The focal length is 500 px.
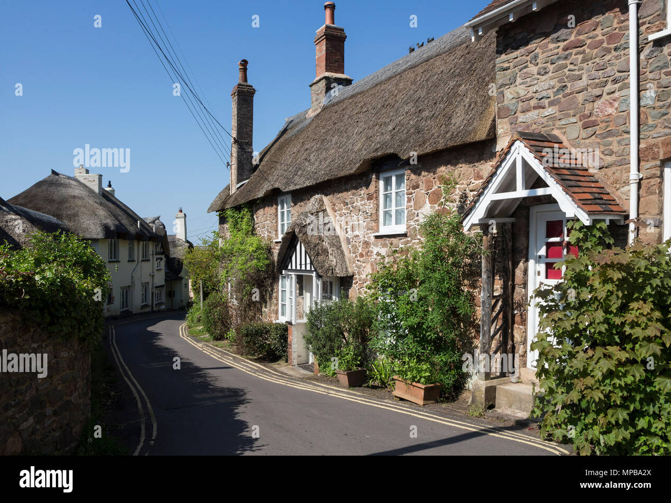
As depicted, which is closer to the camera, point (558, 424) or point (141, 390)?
point (558, 424)

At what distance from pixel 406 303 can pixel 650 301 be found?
4774mm

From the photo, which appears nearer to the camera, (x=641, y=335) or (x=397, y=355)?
(x=641, y=335)

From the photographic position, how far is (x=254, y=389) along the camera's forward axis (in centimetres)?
1055

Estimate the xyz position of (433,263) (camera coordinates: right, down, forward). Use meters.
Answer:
(1.77, 0.21, 9.05)

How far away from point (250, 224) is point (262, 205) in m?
1.09

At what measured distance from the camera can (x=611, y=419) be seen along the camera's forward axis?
499 cm

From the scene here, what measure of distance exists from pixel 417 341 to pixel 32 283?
20.3 feet

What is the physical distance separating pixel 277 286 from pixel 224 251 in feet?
9.96

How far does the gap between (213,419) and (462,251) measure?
5112mm

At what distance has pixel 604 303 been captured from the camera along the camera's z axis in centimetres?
520

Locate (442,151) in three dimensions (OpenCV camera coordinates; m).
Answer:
(2.05, -1.92, 9.59)

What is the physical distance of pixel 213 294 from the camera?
2070 centimetres

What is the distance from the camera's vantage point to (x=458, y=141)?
29.3 ft

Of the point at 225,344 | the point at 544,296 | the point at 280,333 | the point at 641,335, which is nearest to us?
the point at 641,335

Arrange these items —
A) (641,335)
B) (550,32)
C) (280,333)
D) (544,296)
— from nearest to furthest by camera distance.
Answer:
(641,335) → (544,296) → (550,32) → (280,333)

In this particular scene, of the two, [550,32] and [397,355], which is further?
[397,355]

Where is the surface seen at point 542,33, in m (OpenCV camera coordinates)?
(3.15, -3.31, 7.59)

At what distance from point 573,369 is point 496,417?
2598mm

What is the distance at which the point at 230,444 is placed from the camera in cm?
671

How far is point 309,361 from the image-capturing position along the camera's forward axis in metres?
14.1

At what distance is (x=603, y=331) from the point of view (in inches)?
203

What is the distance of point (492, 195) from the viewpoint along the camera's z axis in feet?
24.5
